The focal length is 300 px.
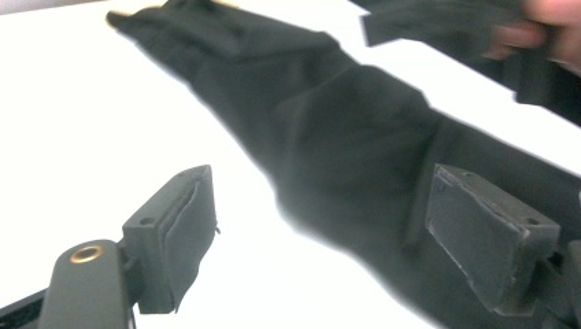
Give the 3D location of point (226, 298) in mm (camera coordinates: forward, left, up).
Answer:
(161, 35, -72)

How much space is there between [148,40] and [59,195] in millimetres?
176

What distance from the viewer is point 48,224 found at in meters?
0.164

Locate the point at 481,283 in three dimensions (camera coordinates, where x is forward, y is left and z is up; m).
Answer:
(0.074, -0.048, -0.030)

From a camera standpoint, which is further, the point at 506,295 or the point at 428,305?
the point at 428,305

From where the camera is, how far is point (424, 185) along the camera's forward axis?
0.235 meters

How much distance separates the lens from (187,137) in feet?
0.732

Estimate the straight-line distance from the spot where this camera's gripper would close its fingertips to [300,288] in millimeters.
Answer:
87

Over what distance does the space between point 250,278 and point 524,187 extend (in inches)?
9.89

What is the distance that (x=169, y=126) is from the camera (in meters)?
0.226

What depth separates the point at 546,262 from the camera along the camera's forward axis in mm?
63

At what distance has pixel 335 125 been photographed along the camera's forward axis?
0.254m

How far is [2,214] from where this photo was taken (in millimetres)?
162

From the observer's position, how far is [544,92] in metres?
0.220

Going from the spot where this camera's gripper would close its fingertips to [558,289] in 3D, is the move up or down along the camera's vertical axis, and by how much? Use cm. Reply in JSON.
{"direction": "down", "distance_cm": 1.8}

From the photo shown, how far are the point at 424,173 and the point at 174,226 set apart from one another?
0.221 m

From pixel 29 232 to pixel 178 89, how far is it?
0.145m

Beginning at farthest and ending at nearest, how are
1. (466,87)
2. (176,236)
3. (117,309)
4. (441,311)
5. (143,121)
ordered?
(466,87) > (143,121) > (441,311) > (176,236) > (117,309)

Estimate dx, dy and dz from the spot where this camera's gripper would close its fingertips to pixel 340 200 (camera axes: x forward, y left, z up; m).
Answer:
(0.102, -0.026, -0.019)

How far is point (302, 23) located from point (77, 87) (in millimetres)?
257

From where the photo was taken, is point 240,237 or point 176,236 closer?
point 176,236

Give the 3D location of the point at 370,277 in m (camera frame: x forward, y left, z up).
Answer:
(0.185, -0.050, -0.071)

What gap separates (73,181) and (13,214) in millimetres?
32

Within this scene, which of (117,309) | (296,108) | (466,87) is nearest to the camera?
(117,309)

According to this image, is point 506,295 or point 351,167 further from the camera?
point 351,167

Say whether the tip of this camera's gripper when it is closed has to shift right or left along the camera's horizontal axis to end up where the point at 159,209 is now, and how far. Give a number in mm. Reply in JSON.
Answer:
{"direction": "left", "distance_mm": 40}

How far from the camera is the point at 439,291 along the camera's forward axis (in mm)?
187
